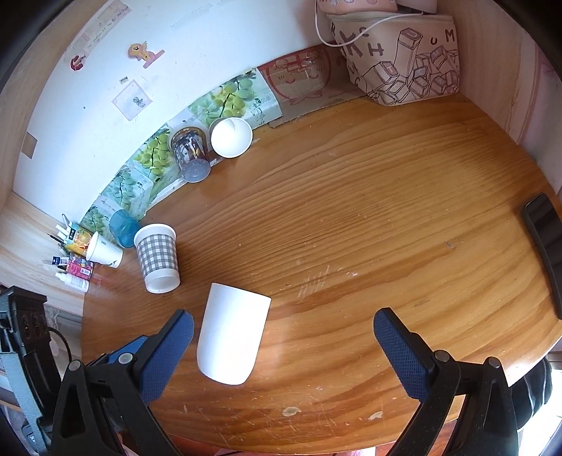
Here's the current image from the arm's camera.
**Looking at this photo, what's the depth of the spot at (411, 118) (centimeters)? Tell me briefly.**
The camera is separated from the spot at (411, 118) by 24.7 cm.

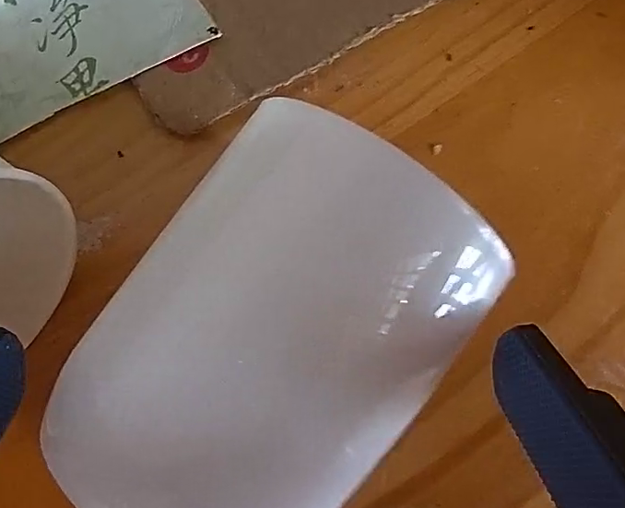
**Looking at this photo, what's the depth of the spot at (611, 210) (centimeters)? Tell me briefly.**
The camera is separated from the spot at (611, 210) by 15.5 cm.

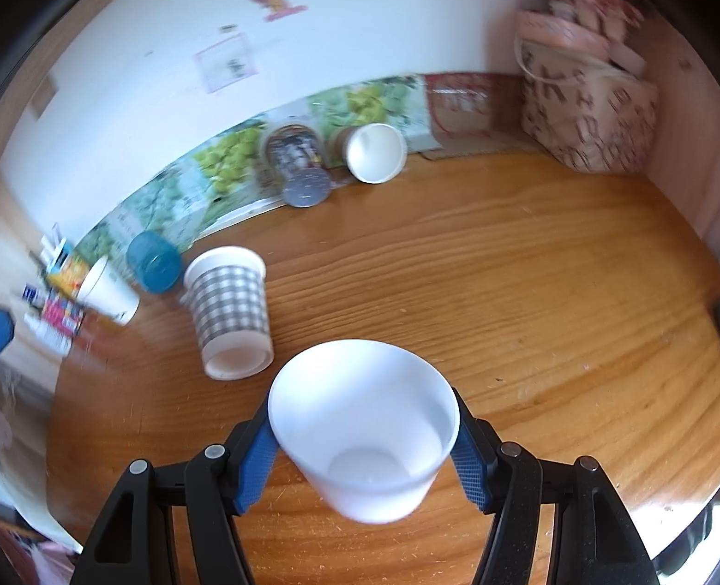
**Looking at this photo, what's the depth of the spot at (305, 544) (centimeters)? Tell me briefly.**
The camera is separated from the spot at (305, 544) by 12.8 cm.

